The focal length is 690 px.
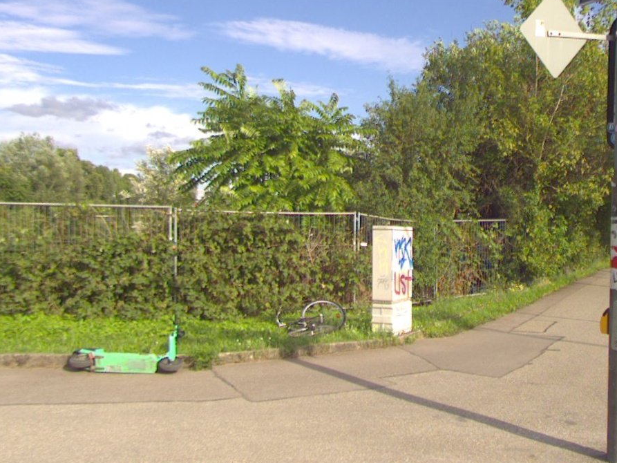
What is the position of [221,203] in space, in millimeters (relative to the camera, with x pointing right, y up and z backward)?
(-1765, 558, -14512)

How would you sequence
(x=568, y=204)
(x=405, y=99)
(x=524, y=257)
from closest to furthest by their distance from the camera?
(x=405, y=99) < (x=524, y=257) < (x=568, y=204)

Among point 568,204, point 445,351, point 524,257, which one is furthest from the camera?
point 568,204

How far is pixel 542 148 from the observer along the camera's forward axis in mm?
17056

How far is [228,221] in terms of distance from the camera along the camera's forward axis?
12477mm

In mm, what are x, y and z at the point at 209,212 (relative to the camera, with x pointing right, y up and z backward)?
(-1761, 334, -12770)

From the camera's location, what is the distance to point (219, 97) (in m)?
14.2

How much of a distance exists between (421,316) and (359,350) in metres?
2.35

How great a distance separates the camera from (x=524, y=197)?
17617mm

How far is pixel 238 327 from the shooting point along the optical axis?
9.86 meters

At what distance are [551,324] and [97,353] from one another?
24.0 feet

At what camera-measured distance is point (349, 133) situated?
14.1 m

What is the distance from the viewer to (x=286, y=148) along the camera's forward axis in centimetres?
1443

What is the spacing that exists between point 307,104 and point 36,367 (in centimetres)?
855

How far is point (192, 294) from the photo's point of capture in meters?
11.7

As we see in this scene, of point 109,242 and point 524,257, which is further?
point 524,257

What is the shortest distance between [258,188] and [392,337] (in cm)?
557

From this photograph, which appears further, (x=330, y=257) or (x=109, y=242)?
(x=330, y=257)

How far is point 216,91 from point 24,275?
5.53 m

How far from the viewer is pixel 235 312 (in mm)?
11725

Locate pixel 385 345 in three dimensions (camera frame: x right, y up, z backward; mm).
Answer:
(1002, -1422, -8798)

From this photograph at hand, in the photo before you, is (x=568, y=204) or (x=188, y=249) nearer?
(x=188, y=249)

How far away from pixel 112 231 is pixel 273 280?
116 inches
